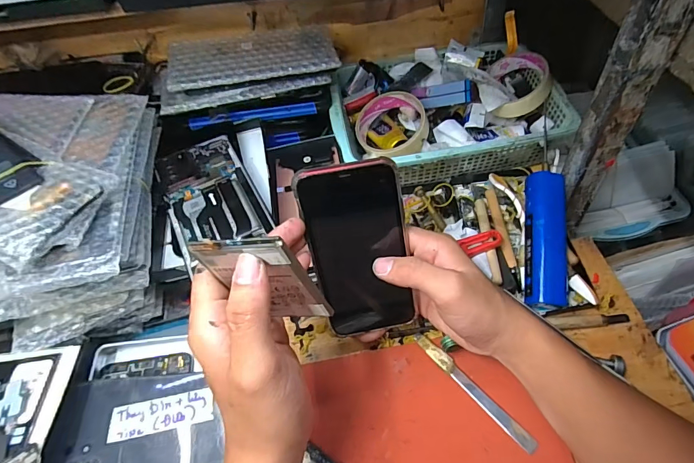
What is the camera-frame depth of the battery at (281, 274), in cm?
24.2
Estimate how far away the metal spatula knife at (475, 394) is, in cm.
33.5
